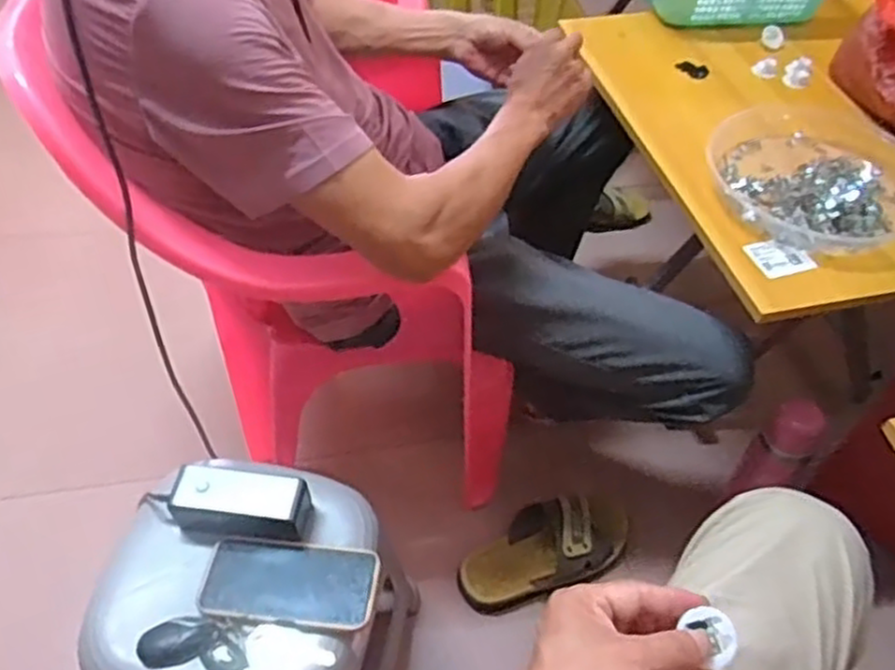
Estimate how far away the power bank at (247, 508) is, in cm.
75.0
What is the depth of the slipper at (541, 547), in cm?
103.0
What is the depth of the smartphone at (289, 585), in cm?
72.3
